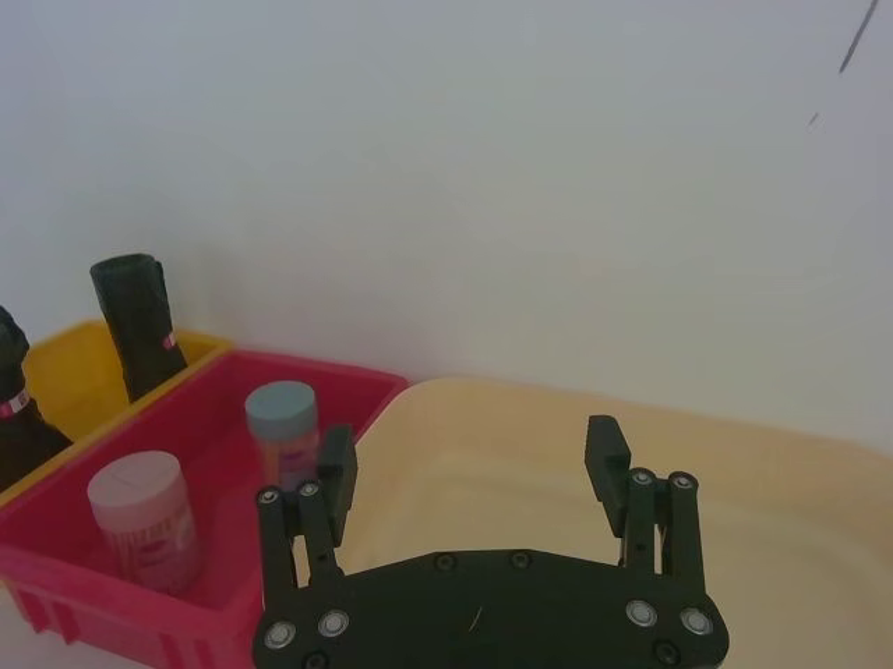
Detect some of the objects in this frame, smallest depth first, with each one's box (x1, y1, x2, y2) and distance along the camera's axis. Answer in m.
1. red plastic bin: [0, 351, 407, 669]; 0.277 m
2. white lidded jar: [88, 450, 200, 595]; 0.303 m
3. black bottle: [0, 307, 71, 491]; 0.364 m
4. white lidded jar: [246, 380, 320, 491]; 0.376 m
5. beige plastic tray: [339, 379, 893, 669]; 0.378 m
6. black bottle: [91, 254, 187, 401]; 0.414 m
7. yellow plastic bin: [0, 321, 232, 507]; 0.525 m

